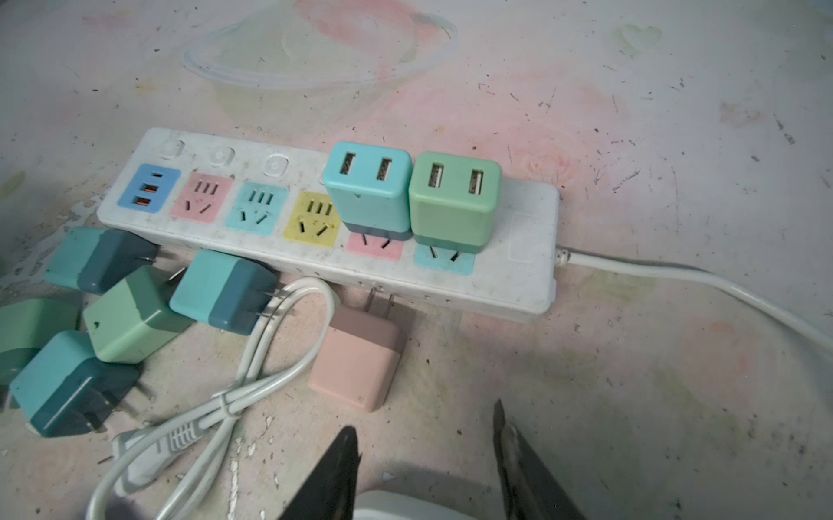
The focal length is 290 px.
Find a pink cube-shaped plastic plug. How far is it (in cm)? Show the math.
Location: (356, 364)
Endpoints: (322, 343), (394, 374)
Apparent span = sqrt((394 - 322)^2 + (374 - 343)^2) = 78 px
True span: about 4.3 cm
Distance = focal length * true span / apparent span = 290 * 4.3 / 78 = 16.0 cm
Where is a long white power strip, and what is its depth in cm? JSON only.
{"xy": [526, 211], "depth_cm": 17.5}
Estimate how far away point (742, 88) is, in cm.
23.4
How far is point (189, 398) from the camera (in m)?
0.184
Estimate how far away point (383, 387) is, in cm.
16.1
